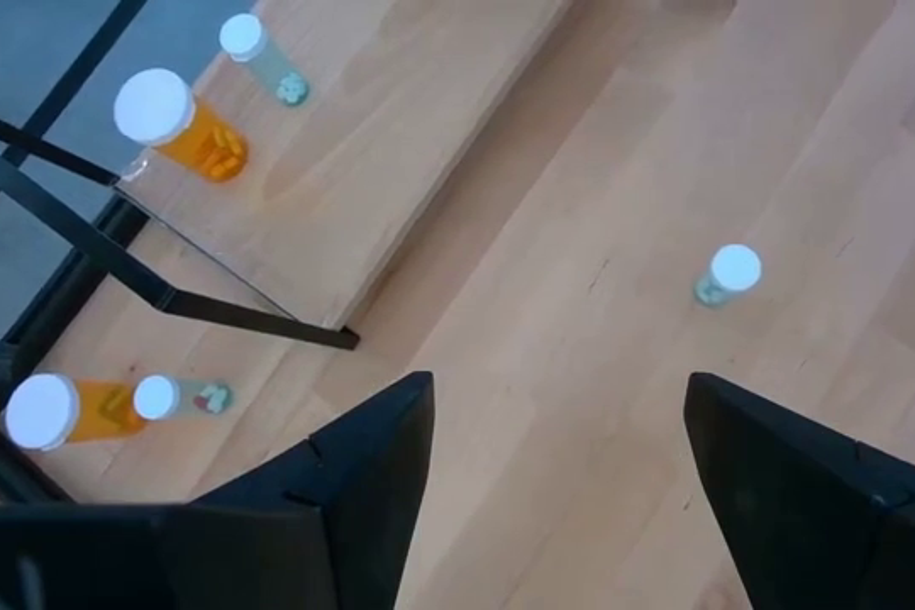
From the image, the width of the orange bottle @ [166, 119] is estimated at 3.9 centimetres.
